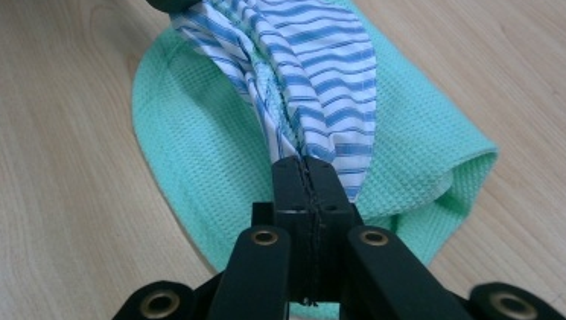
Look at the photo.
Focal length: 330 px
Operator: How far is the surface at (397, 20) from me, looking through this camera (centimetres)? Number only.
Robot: 22.0
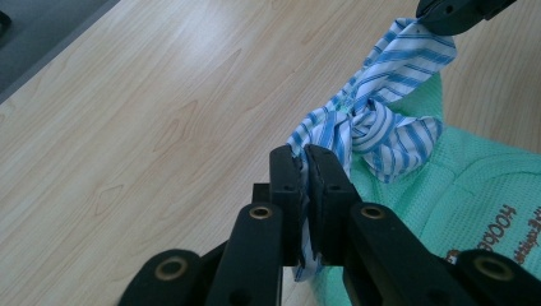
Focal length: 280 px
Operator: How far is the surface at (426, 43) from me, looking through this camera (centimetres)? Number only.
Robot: 10.8
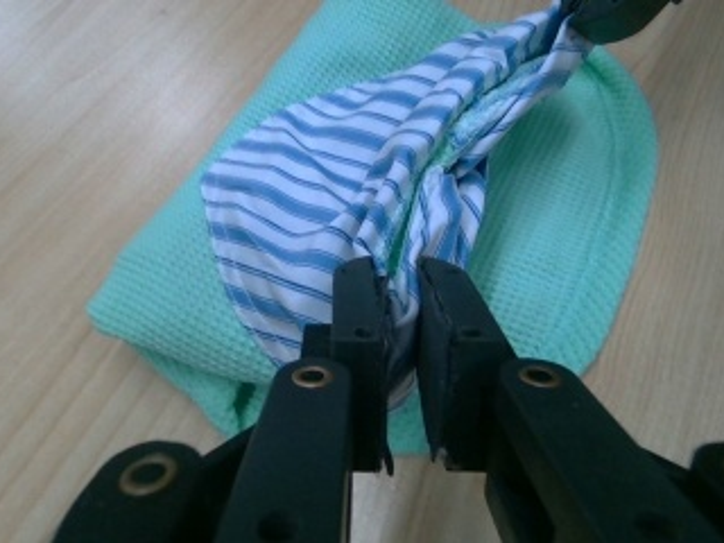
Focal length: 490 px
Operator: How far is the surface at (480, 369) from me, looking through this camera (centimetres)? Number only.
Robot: 7.4
